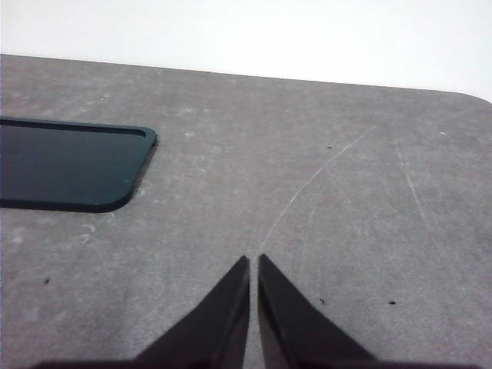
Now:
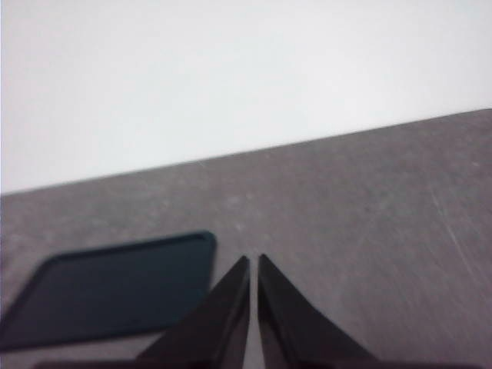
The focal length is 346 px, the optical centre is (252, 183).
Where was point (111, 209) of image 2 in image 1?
[37, 87]
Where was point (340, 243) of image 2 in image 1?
[295, 169]
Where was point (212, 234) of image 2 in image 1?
[155, 133]
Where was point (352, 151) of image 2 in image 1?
[324, 96]
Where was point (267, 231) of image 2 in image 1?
[219, 144]
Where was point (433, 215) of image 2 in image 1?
[395, 165]
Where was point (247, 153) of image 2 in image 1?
[212, 73]
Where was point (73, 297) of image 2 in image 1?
out of view
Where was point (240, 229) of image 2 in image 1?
[188, 136]
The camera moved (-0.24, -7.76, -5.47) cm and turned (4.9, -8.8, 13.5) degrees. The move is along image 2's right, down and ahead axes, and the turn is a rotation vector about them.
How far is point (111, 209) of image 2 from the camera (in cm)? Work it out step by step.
Same point in image 1: (37, 87)
Lens distortion: small
With the camera's turn undone = (37, 87) rotated by (-4.9, 8.8, -13.5) degrees = (95, 166)
Shift in y = 166 - 209 = -43 px
Pixels from centre = 166 - 183 = -17 px
Depth = (focal length × move down - pixels from centre × move ahead) / shift = (346 × (-7.76) - (-17) × (-5.47)) / (-43) = (-2684.96 - 92.99) / (-43) = -2777.95 / (-43) = 64.6 cm
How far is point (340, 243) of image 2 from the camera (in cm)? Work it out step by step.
Same point in image 1: (295, 169)
Lens distortion: small
With the camera's turn undone = (295, 169) rotated by (-4.9, 8.8, -13.5) degrees = (349, 182)
Shift in y = 182 - 243 = -61 px
Pixels from centre = 182 - 183 = -1 px
Depth = (focal length × move down - pixels from centre × move ahead) / shift = (346 × (-7.76) - (-1) × (-5.47)) / (-61) = (-2684.96 - 5.47) / (-61) = -2690.43 / (-61) = 44.1 cm
